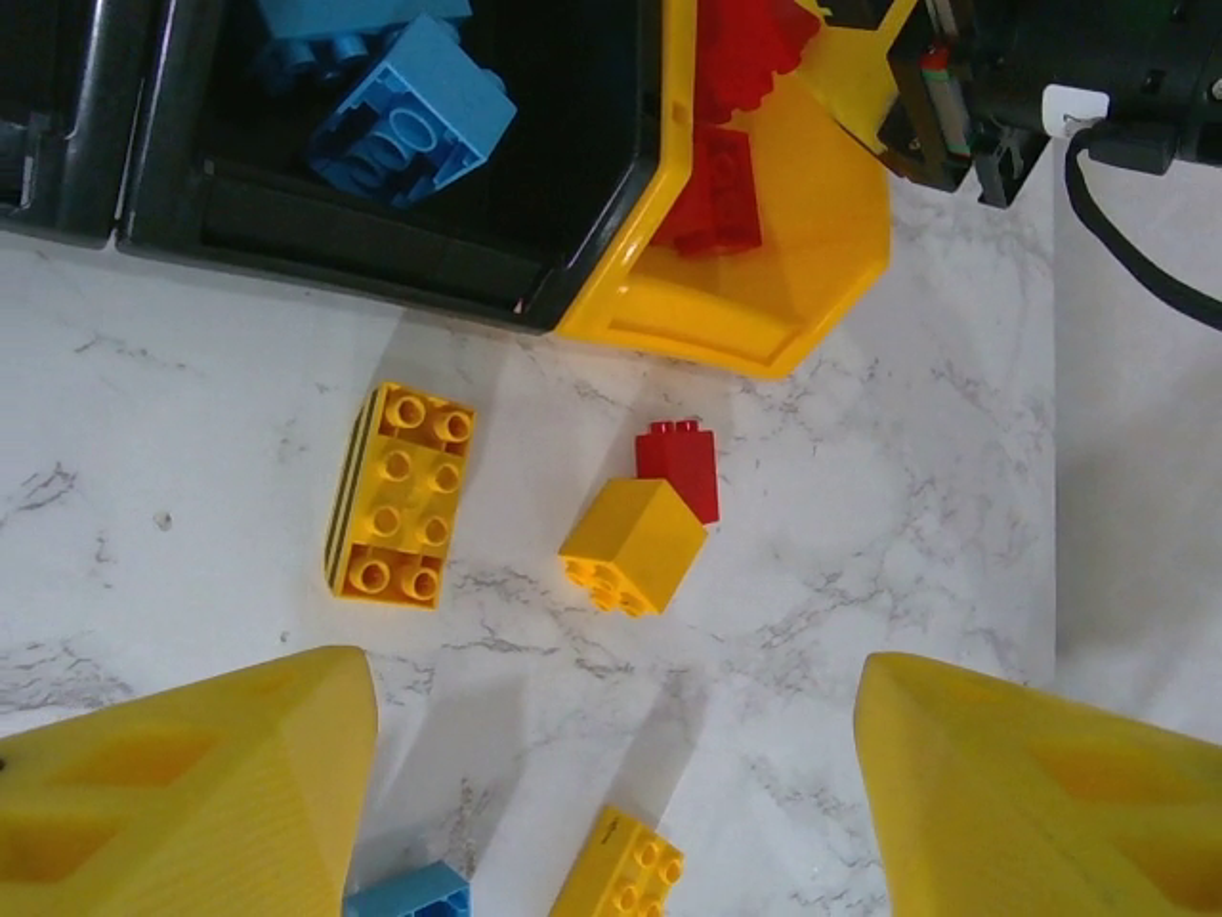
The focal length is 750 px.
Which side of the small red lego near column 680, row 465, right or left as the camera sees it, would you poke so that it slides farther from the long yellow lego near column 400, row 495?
Left.
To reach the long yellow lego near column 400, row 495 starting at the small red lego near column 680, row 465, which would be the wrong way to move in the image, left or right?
Right.
